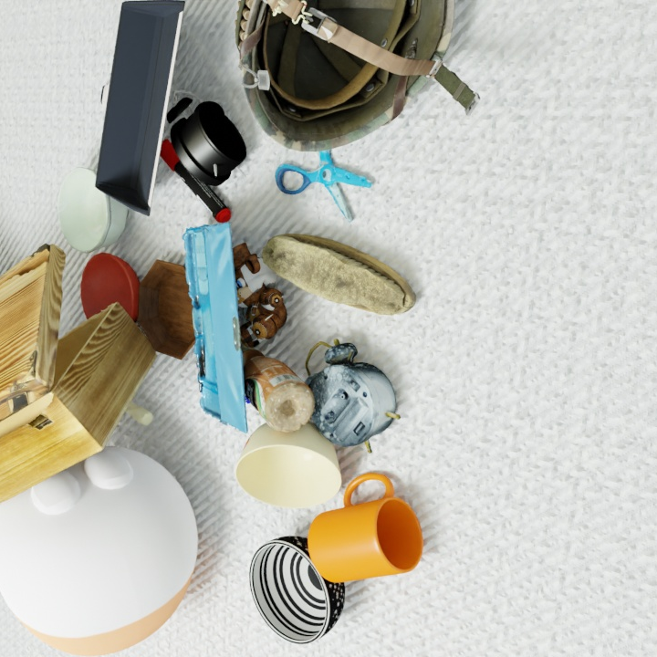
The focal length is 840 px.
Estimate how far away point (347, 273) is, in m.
0.878
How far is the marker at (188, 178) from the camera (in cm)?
105.0
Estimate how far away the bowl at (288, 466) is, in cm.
95.0
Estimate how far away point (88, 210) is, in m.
1.131
